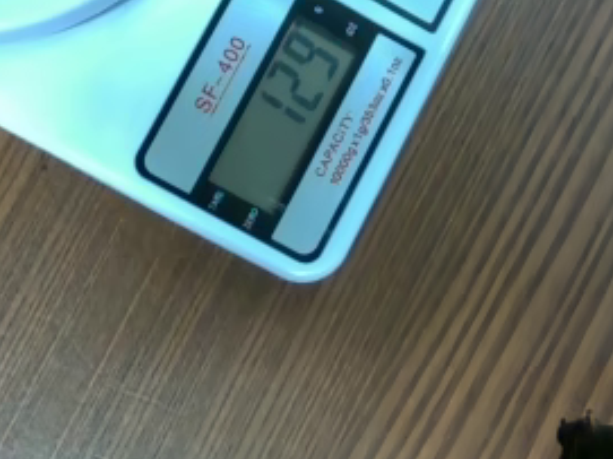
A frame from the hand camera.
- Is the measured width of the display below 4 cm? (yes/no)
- yes
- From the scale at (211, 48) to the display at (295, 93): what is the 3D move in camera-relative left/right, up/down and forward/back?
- right: 2.3 cm, then down: 1.2 cm, then forward: 0.2 cm
